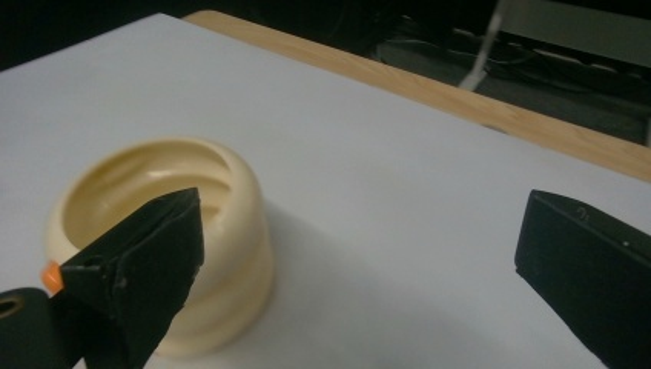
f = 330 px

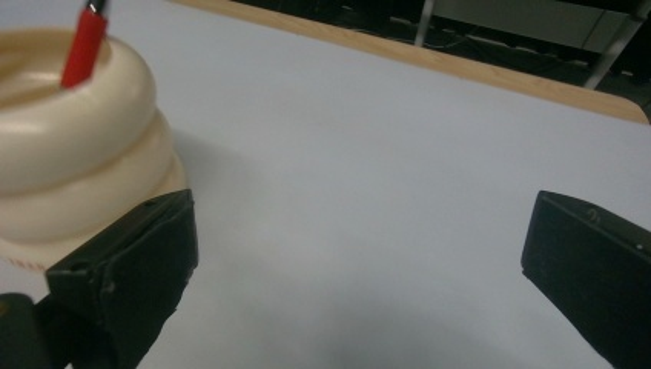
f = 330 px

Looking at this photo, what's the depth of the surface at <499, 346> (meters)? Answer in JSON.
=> {"estimate_m": 0.172}
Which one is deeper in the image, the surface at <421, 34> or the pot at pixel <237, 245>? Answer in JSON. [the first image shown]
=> {"estimate": "surface at <421, 34>"}
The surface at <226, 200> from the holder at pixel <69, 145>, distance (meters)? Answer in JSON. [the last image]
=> {"estimate_m": 0.105}
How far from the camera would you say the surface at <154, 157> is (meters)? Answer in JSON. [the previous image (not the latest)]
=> {"estimate_m": 0.200}
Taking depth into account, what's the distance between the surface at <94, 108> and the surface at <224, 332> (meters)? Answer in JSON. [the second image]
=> {"estimate_m": 0.119}
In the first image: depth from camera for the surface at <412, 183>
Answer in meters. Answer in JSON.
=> {"estimate_m": 0.306}
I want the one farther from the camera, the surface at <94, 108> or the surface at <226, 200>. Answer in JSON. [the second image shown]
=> {"estimate": "surface at <226, 200>"}
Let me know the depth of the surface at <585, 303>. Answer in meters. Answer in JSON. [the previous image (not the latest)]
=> {"estimate_m": 0.069}
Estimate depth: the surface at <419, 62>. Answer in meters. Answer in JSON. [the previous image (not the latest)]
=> {"estimate_m": 1.794}
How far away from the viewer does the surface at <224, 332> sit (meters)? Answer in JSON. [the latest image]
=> {"estimate_m": 0.168}
